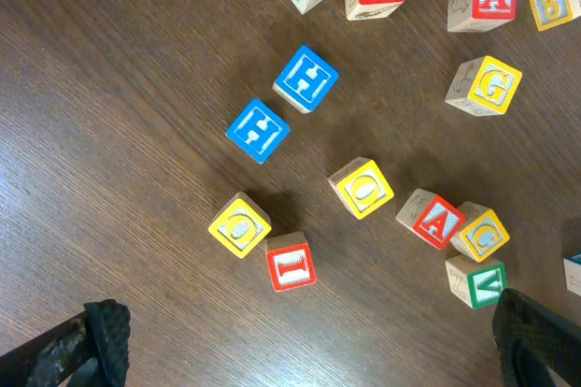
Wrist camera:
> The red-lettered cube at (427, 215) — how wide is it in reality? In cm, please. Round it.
4 cm
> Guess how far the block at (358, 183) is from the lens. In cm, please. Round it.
23 cm
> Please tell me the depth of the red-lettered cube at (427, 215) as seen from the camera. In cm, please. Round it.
24 cm
